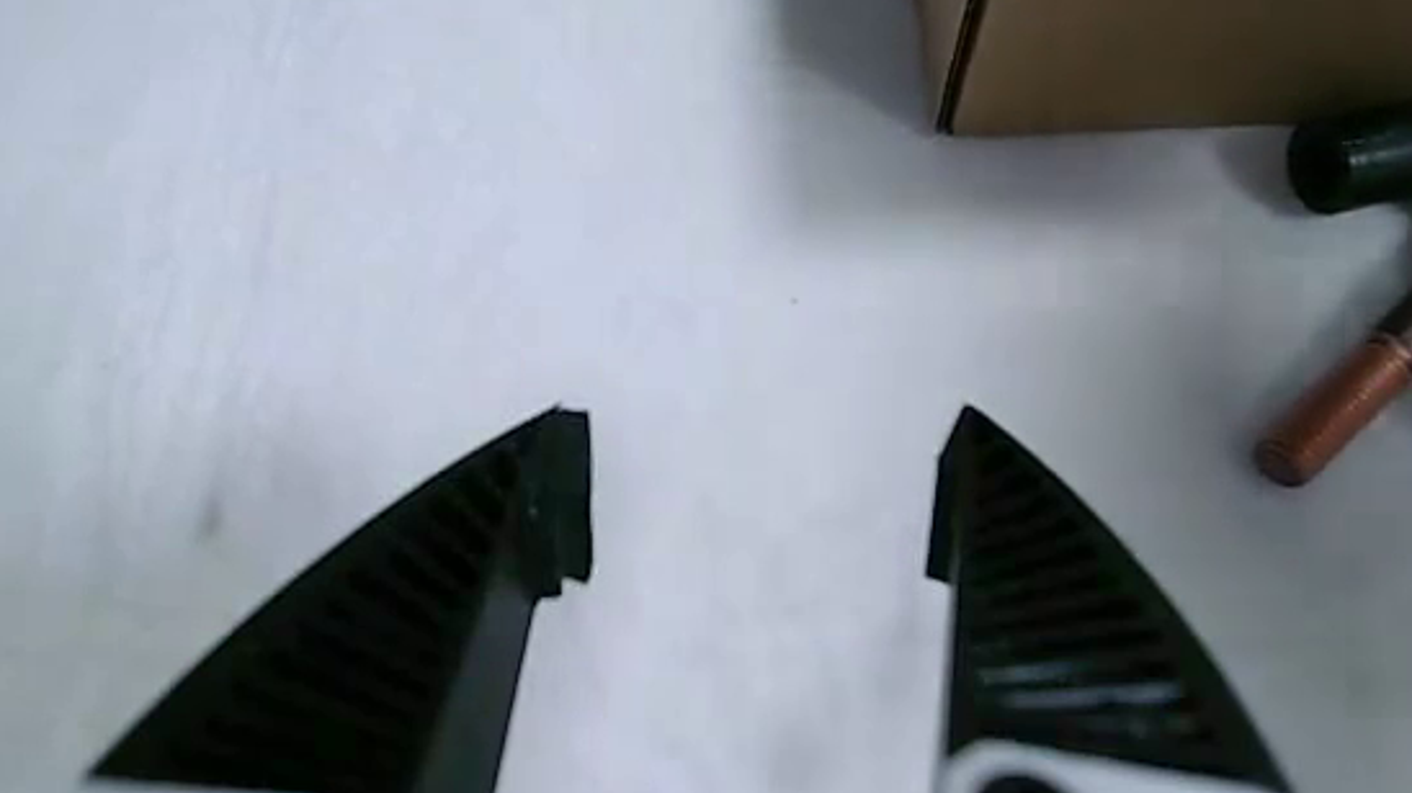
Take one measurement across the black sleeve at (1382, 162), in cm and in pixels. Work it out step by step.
Physical size ≈ 1.7 cm
Opposite edges: (1371, 109), (1392, 202)
Size in pixels = √((1392 - 1371)² + (202 - 109)²) = 95 px
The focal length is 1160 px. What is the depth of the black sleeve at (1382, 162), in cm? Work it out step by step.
Depth = focal length × physical size / size in pixels = 1160 × 1.7 / 95 = 20.8 cm
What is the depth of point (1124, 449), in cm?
19.4
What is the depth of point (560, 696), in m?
0.178
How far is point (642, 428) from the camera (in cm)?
20.0
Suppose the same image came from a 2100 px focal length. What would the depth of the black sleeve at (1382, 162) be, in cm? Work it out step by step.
Depth = focal length × physical size / size in pixels = 2100 × 1.7 / 95 = 37.6 cm
